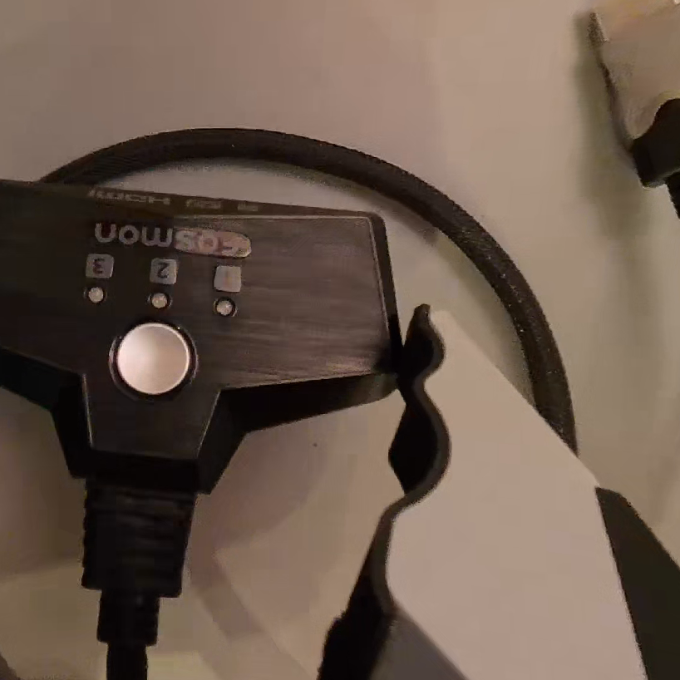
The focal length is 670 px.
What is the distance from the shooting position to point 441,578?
7.8cm

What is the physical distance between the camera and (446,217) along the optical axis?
0.18m

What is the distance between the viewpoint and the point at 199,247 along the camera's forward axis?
0.432 ft

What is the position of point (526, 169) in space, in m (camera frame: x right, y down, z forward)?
(0.043, -0.043, 0.193)

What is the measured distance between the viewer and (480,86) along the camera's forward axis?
0.19 meters

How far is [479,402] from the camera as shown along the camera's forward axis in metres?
0.11

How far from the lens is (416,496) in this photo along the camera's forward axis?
88 millimetres

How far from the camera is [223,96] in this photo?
17.4 cm

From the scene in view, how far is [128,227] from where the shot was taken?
0.13 m

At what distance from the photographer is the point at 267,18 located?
176 millimetres
